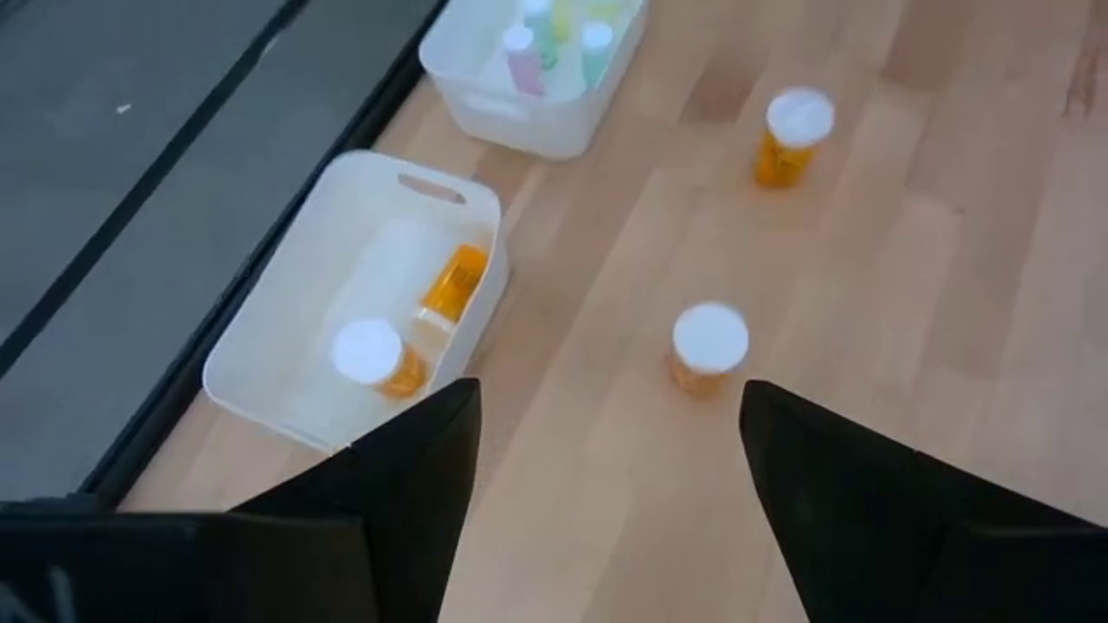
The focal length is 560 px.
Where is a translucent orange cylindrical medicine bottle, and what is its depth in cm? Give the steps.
Pixel: (802, 109)
Edges: (785, 185), (807, 87)
Size in pixels = sqrt((807 - 785)^2 + (185 - 87)^2) = 100 px
True size ≈ 7.2 cm
Depth = focal length * true size / size in pixels = 560 * 7.2 / 100 = 40.3 cm
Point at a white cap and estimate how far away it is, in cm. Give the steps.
Pixel: (710, 329)
Edges: (674, 337), (747, 337)
Size in pixels = 747 - 674 = 73 px
True size ≈ 4.4 cm
Depth = focal length * true size / size in pixels = 560 * 4.4 / 73 = 33.8 cm
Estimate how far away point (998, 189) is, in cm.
43.5
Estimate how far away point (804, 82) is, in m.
0.49
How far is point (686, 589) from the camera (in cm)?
34.9
